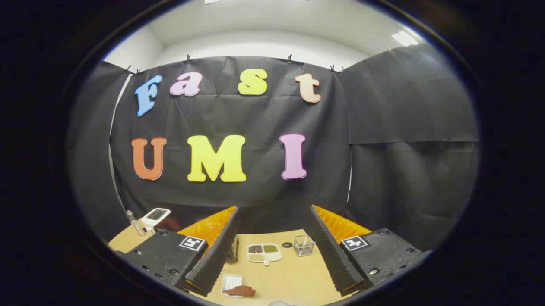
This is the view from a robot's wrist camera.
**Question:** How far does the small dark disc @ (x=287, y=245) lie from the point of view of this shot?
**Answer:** 56.3 cm

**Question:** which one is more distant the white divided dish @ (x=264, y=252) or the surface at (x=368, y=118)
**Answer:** the surface at (x=368, y=118)

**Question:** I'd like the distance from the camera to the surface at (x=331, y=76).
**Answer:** 87.9 cm

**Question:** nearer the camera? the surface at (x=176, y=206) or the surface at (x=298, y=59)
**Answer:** the surface at (x=176, y=206)

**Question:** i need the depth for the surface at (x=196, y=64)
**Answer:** 71.6 cm

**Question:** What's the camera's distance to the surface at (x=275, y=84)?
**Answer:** 83.4 cm

